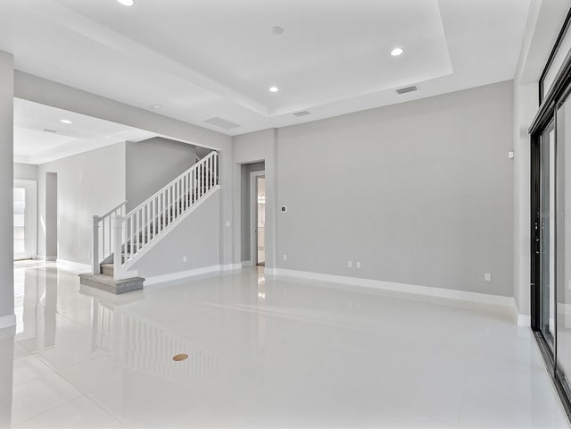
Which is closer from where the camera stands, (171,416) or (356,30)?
(171,416)

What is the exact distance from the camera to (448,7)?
287 centimetres

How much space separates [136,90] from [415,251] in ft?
17.2

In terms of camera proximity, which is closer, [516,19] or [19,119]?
[516,19]

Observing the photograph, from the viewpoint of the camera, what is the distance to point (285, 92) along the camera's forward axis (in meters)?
5.37

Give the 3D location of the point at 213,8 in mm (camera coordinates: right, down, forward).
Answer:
(-728, -2086, 3150)

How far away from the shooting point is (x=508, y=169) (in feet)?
14.8

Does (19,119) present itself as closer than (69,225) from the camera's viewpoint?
Yes

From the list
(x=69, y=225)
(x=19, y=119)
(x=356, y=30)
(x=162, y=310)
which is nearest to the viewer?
(x=356, y=30)

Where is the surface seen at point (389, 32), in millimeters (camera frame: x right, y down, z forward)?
(1202, -2099, 3592)

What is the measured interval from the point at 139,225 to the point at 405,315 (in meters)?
5.51

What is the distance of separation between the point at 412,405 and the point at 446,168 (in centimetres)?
392

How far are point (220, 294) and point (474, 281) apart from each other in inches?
159

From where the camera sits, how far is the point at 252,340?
336 centimetres

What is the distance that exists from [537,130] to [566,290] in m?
1.87

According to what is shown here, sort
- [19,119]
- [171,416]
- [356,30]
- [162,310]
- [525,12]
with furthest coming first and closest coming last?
[19,119] → [162,310] → [356,30] → [525,12] → [171,416]

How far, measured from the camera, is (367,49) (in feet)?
13.0

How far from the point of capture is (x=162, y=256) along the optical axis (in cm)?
626

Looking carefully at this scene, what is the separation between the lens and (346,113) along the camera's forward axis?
6055mm

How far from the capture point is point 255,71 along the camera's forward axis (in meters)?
4.59

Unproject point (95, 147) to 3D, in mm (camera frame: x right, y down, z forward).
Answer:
(-4582, -1606, 7508)

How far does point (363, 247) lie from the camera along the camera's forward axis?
586cm

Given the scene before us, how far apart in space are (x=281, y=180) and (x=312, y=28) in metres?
3.76
